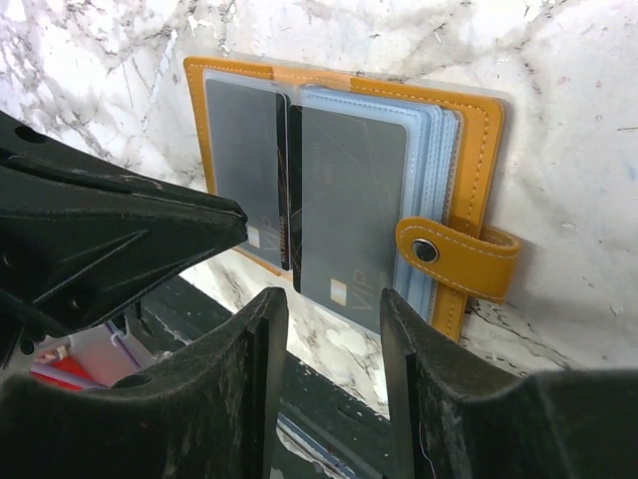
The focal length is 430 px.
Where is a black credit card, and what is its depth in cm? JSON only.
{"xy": [246, 110], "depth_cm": 19.2}
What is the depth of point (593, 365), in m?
0.137
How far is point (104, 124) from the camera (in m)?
0.332
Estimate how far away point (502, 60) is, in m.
0.124
